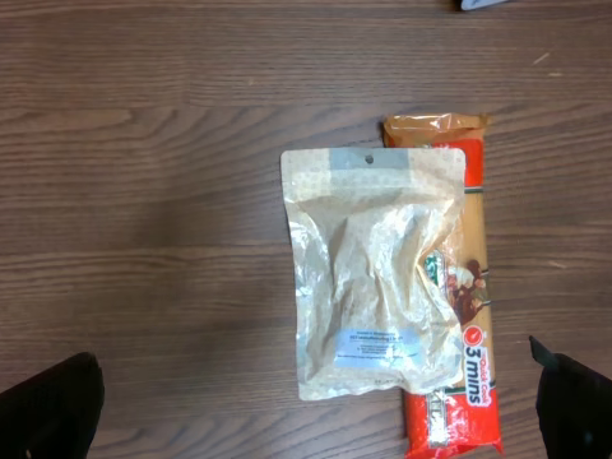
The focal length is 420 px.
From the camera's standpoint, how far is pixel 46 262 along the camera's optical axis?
366 millimetres

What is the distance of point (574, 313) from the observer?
0.416 m

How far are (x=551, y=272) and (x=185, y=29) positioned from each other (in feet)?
1.386

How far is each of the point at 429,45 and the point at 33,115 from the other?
364 mm

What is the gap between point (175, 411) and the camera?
38.0 cm

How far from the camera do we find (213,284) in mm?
380

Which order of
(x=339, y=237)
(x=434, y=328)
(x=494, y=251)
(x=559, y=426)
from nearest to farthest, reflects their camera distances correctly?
(x=559, y=426) < (x=434, y=328) < (x=339, y=237) < (x=494, y=251)

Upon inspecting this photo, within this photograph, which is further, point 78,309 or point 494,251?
point 494,251

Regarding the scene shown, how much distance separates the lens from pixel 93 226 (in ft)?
1.209

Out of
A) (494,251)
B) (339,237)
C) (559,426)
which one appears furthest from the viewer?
(494,251)

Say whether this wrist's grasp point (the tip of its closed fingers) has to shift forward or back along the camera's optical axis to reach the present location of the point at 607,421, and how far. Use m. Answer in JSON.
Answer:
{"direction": "back", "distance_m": 0.025}

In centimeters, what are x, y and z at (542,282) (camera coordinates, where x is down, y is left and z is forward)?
(5.4, -23.9, 41.1)

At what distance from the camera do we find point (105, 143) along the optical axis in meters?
0.367

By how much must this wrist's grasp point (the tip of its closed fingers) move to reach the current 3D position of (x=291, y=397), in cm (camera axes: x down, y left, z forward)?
(12.4, 1.5, 29.4)

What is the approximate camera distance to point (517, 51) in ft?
1.318

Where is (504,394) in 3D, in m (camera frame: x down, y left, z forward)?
(0.167, -0.201, 0.411)

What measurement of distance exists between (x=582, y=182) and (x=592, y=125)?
0.059 metres

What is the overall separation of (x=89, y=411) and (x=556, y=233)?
0.443 meters

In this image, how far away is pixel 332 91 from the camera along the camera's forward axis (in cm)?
38.5

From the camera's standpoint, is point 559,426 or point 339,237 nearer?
point 559,426

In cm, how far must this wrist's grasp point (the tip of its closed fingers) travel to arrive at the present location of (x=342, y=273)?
27.6

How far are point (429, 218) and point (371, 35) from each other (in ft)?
0.604

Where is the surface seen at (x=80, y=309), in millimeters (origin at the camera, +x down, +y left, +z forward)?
(71, 200, 369)

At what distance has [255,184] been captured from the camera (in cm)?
38.1

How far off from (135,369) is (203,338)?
0.066 meters

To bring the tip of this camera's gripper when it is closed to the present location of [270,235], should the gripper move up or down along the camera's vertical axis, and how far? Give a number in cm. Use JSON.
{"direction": "up", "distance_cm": 2.9}

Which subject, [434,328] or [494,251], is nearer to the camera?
[434,328]
